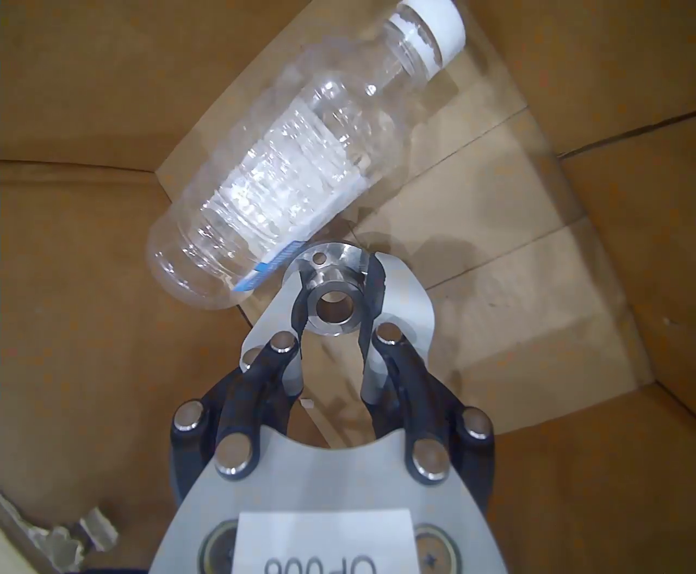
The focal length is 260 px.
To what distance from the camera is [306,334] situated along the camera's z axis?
19.2cm

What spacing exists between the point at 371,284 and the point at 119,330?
0.13m

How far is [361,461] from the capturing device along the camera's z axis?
2.30 inches

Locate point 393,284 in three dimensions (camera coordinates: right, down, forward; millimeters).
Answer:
(22, 2, 99)

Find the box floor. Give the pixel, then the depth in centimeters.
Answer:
(490, 305), 14.6 centimeters

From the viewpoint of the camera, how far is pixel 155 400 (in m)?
0.13

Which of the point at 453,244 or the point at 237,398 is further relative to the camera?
the point at 453,244

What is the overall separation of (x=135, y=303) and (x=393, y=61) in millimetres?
175

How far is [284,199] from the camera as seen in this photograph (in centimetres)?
11.3

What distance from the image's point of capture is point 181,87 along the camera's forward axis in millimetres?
143

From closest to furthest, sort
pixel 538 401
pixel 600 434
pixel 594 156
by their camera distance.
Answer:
pixel 594 156
pixel 600 434
pixel 538 401

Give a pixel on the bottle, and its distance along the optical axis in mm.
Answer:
(294, 162), 108 mm

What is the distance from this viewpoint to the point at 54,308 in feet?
0.37

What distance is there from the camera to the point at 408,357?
0.259 ft

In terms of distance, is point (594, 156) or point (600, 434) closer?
point (594, 156)

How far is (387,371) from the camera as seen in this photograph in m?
0.08

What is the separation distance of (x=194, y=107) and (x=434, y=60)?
0.480 ft

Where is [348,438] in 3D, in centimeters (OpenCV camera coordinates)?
(1.0, 12.7, 20.6)

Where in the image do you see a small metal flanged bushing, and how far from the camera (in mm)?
(331, 305), 129 mm

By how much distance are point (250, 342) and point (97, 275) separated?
0.364 ft
